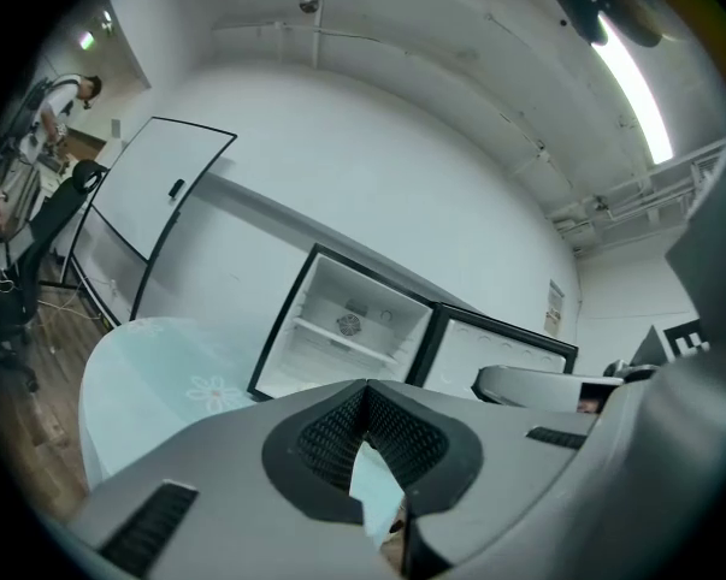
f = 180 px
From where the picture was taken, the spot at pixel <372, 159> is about 43 inches away.
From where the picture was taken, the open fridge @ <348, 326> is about 26 inches away.
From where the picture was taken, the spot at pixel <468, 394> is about 14 inches away.
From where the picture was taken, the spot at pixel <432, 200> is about 45 inches away.
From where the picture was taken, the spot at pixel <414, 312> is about 21 inches away.
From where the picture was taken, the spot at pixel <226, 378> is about 17 inches away.
